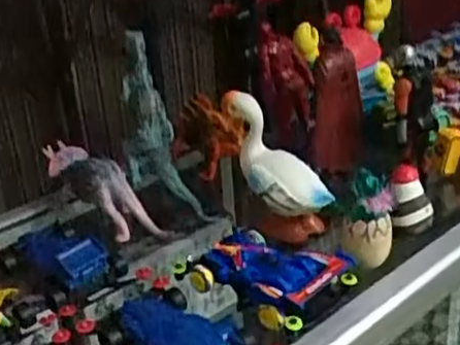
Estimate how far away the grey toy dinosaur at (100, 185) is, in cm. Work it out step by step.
Edges: (60, 140), (160, 238)
True size ~ 14.5 cm
Size in the image = sqrt((160 - 60)**2 + (238 - 140)**2) = 140 px
Focal length ~ 700 px
Distance = focal length * true size / size in the image = 700 * 14.5 / 140 = 72.5 cm
